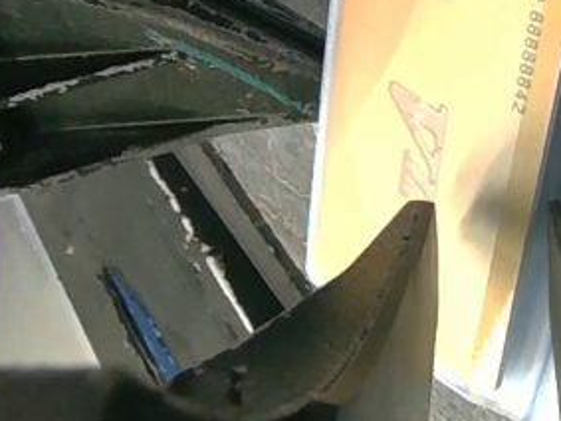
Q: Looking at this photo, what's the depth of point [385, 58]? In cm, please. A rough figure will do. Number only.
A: 16
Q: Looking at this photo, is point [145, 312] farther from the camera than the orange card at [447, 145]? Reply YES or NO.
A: YES
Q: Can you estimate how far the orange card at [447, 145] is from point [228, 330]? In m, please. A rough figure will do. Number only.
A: 0.15
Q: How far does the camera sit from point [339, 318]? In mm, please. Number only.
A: 94
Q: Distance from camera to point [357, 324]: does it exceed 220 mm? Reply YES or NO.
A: NO
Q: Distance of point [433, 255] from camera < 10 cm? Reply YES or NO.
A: NO
